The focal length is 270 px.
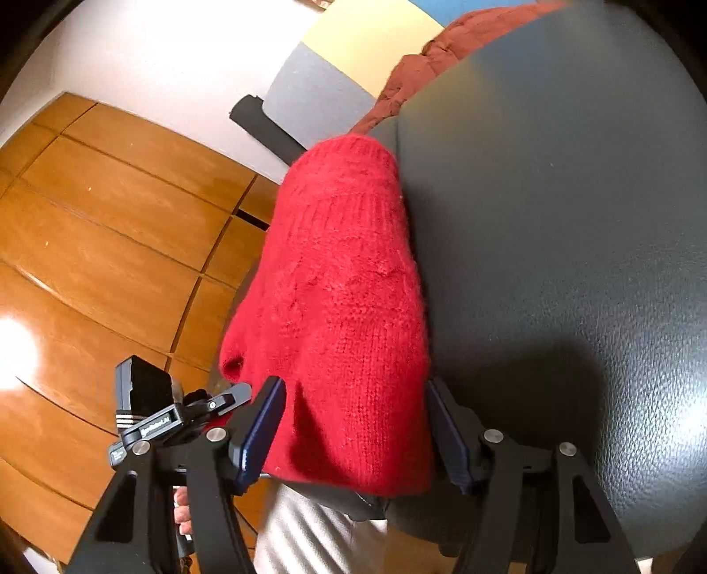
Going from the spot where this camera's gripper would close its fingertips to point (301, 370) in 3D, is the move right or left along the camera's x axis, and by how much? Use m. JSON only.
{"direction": "left", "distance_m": 0.025}

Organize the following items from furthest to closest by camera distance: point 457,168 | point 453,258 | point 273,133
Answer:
point 273,133 → point 457,168 → point 453,258

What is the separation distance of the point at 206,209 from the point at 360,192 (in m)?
1.350

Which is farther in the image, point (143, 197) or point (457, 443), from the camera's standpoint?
point (143, 197)

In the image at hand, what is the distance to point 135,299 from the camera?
0.866m

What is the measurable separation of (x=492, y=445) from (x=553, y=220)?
0.120 metres

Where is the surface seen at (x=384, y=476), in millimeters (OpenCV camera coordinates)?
(13, 69, 96)

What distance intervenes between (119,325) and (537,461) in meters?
1.235

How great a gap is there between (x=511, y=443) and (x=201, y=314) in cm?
121.3

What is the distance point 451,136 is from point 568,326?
8.72 inches

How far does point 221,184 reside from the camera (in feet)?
4.197

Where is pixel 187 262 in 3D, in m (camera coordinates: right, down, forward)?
(-0.754, -0.208, 1.068)

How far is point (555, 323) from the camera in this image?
9.8 centimetres

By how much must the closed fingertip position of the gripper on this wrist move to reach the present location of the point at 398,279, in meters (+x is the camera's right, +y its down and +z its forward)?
(0.022, -0.051, 0.008)

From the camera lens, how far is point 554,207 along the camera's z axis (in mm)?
114

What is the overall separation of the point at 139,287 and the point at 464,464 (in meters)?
1.254

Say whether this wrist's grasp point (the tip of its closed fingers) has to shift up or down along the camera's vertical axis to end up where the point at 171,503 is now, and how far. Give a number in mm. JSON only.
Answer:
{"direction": "down", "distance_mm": 26}

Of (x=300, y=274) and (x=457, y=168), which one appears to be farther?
(x=457, y=168)

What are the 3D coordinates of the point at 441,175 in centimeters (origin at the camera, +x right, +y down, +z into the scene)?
(7.8, -11.7, 21.1)

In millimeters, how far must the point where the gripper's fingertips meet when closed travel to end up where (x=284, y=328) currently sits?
46

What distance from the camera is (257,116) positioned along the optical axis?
99.2cm

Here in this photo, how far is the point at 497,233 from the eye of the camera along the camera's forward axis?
0.144m

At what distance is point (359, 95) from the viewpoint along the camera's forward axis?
75.3 cm

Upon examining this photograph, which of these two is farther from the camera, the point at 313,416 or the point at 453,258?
the point at 453,258

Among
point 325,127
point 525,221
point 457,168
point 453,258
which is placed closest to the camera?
point 525,221

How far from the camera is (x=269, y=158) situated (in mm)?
1369

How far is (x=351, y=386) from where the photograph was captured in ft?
0.358
